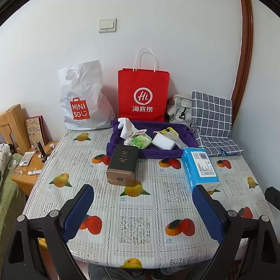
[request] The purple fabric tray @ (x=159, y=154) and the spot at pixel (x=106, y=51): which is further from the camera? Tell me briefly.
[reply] The spot at pixel (x=106, y=51) lies farther out.
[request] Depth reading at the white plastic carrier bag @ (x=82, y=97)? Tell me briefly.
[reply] About 19.0 in from the camera.
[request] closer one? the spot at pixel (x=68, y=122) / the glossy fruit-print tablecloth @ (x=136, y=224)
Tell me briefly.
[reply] The glossy fruit-print tablecloth @ (x=136, y=224) is closer to the camera.
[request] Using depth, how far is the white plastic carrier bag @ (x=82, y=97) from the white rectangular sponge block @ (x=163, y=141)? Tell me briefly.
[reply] About 14.5 in apart.
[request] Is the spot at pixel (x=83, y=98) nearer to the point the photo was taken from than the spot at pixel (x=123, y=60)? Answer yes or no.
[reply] yes
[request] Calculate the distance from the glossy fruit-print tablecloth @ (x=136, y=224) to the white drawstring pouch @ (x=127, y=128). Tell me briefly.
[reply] About 14.4 in.
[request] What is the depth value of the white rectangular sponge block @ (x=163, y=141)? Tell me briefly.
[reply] Estimated at 19.9 in.
